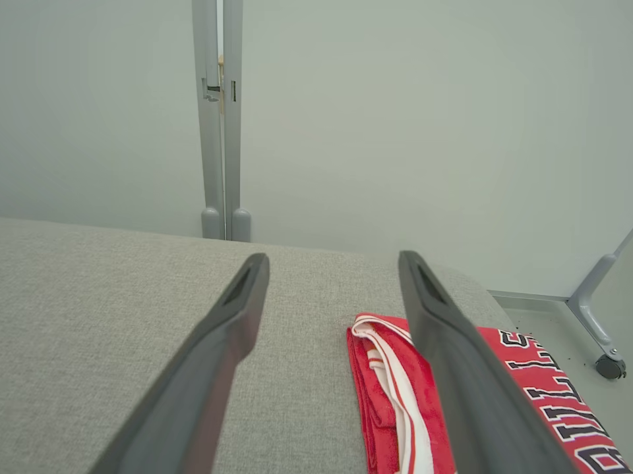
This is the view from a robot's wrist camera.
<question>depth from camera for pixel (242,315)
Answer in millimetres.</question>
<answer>83</answer>
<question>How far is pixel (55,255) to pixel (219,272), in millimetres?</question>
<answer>178</answer>
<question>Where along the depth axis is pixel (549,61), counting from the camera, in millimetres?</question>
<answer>578</answer>
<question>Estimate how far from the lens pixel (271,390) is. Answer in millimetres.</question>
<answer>259</answer>
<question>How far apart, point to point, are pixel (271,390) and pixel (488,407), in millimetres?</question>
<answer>227</answer>
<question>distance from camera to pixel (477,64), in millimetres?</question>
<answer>581</answer>
